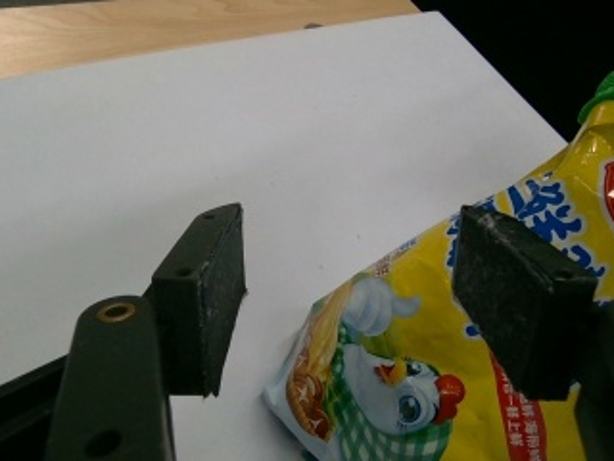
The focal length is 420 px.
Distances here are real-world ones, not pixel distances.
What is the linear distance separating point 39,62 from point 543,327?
33.2cm

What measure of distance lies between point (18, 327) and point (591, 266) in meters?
0.224

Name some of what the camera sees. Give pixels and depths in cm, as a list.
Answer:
- pouch (446, 340): 14.6 cm

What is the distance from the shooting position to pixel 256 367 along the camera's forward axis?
0.221m

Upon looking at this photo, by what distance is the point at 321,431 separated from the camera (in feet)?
0.583

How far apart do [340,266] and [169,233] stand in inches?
4.39

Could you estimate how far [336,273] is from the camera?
0.276m

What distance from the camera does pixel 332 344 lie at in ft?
0.599

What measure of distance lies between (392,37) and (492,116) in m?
0.151

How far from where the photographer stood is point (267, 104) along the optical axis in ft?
1.086

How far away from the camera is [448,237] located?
16.4 centimetres

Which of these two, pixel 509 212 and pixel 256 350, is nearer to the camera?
pixel 509 212

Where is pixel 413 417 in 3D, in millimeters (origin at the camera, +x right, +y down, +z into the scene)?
(37, 65, 144)

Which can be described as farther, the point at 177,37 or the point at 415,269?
the point at 177,37

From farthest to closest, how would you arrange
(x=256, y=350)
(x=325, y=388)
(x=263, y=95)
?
(x=263, y=95) > (x=256, y=350) > (x=325, y=388)

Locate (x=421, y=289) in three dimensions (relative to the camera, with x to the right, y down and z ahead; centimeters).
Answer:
(4.3, 2.2, 15.7)

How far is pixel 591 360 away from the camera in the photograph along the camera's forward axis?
0.225ft

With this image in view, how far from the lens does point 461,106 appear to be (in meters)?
0.472
